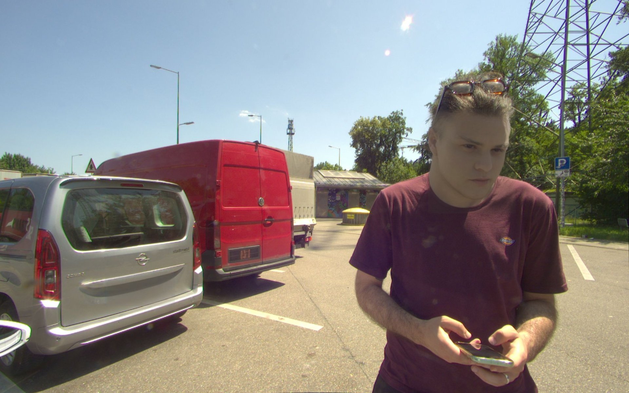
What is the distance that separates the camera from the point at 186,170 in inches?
210

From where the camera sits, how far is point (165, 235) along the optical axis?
3.63 m

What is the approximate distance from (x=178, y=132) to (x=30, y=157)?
65710 millimetres

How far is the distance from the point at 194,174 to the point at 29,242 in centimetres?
270

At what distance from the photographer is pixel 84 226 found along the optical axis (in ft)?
10.3

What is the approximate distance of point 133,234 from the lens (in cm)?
320

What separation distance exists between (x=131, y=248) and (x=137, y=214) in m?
0.37

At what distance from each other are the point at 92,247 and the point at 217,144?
2.48 m

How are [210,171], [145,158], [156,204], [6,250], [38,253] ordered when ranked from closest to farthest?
[38,253]
[6,250]
[156,204]
[210,171]
[145,158]

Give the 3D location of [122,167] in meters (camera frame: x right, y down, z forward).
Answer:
(-4.05, -0.71, 6.78)

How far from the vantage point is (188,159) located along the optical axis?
5.36m

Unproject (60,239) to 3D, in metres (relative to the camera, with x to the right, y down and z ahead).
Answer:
(-2.18, 0.31, 2.76)

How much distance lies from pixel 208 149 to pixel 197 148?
1.04 feet

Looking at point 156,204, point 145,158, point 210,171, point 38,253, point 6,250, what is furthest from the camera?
point 145,158

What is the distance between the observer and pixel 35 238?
8.73 ft

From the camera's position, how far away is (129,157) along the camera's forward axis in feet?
21.9

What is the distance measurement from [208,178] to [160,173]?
4.66 ft

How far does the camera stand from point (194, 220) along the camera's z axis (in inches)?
158

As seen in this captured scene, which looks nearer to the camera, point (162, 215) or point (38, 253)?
point (38, 253)

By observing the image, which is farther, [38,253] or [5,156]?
[5,156]

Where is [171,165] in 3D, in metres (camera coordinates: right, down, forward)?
(-2.51, -0.63, 5.63)

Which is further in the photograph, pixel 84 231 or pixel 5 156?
pixel 5 156

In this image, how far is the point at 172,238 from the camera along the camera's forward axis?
3.68 meters
